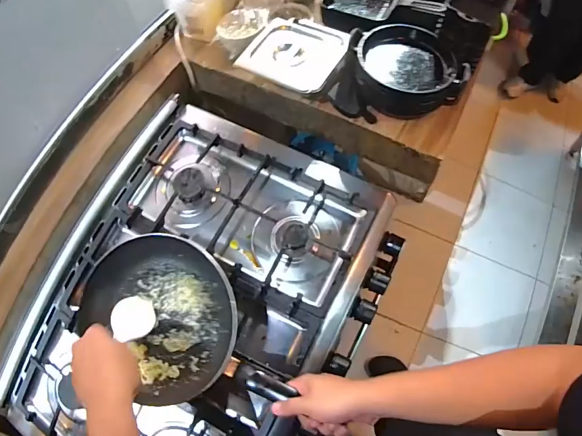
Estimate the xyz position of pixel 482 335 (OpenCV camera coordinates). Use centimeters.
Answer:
(68.7, 44.1, 137.0)

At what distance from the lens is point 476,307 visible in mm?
1422

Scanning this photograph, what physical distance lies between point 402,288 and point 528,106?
115.8cm

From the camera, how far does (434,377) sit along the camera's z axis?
16.34 inches

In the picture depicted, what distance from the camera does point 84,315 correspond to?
2.112ft

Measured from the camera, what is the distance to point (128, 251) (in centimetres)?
71.1

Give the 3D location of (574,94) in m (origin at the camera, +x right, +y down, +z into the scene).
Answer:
(1.499, -0.687, 1.792)

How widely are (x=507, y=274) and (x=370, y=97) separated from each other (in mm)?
1117

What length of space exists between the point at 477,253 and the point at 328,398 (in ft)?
4.177

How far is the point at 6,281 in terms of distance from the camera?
66.4cm

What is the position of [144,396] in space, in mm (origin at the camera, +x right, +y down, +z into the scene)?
(-254, 287, 614)

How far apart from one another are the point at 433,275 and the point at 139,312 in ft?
3.779

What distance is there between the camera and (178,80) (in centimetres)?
87.4

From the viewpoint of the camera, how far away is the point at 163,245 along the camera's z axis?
2.353ft

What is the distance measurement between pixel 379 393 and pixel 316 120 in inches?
21.59

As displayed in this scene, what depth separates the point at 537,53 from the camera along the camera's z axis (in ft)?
6.372

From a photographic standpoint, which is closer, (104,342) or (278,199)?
(104,342)

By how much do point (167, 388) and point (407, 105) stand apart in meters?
0.659

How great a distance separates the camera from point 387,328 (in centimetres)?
143.5
